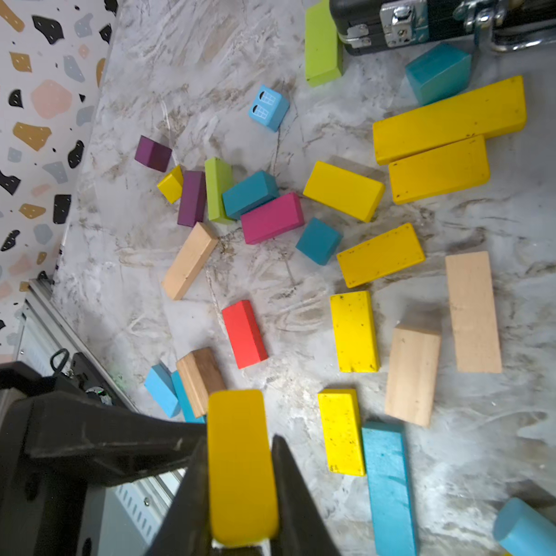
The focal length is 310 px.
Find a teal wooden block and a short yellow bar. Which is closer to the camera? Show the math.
Teal wooden block: at (439, 72), depth ≈ 20.0 cm
Short yellow bar: at (244, 516), depth ≈ 6.6 cm
Compare the depths: 6.6 < 20.0
Closer to the camera: short yellow bar
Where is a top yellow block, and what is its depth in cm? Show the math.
Pixel: (488, 112)
Endpoints: (444, 100), (455, 141)
Size in the image = √((455 - 444)² + (141 - 100)²) = 42 px
True size ≈ 2.9 cm
Distance = focal length × true size / size in the image = 310 × 2.9 / 42 = 21.4 cm
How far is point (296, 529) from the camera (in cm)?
6.2
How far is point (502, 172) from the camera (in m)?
0.21
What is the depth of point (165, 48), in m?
0.40
